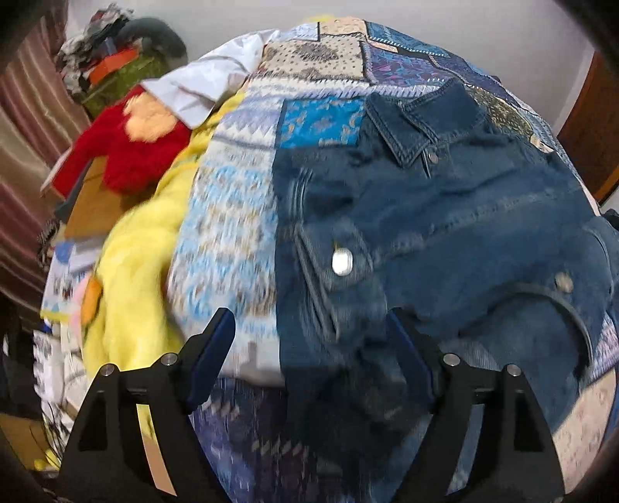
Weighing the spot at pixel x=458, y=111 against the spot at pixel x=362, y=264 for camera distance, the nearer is the spot at pixel x=362, y=264.
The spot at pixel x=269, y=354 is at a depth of 18.7 centimeters.
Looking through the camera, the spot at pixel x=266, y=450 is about 15.7 centimeters away.
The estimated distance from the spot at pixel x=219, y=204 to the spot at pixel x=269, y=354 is 14.0 centimeters.
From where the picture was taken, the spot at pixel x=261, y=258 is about 20.2 centimeters away.
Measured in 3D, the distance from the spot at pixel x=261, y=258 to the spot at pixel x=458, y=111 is 32.7 centimeters.
